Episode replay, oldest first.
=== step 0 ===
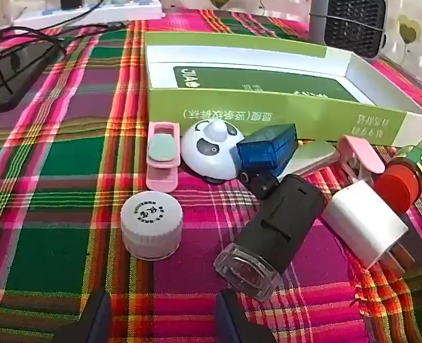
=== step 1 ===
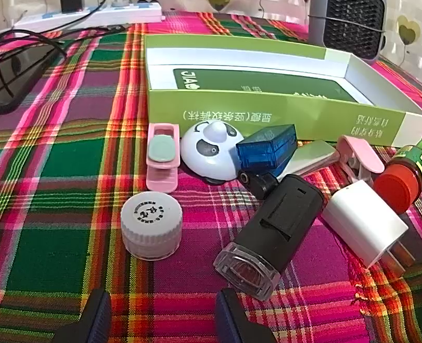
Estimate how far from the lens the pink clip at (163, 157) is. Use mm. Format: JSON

{"value_mm": 160}

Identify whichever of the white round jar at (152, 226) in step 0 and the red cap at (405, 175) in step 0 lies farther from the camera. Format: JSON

{"value": "red cap"}

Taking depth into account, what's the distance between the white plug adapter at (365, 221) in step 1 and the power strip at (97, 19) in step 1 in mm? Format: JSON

{"value_mm": 500}

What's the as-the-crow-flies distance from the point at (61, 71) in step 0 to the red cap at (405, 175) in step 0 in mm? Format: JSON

{"value_mm": 313}

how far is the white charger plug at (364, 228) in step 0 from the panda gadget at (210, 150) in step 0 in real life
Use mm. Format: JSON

{"value_mm": 91}

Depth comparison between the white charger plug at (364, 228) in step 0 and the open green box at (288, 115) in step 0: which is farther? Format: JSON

{"value": "open green box"}

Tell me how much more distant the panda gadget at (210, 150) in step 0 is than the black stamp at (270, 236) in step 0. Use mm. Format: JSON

{"value_mm": 48}

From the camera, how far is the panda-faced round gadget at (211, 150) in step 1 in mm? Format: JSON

{"value_mm": 179}

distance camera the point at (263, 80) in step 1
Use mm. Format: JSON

{"value_mm": 307}

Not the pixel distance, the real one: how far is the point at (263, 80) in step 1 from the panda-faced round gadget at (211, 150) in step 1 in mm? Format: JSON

{"value_mm": 159}

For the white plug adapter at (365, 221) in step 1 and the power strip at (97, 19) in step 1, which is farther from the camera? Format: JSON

{"value": "power strip"}

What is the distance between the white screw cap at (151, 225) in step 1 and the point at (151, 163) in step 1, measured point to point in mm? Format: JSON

{"value_mm": 39}

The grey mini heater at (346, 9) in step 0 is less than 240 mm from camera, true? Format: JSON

{"value": false}

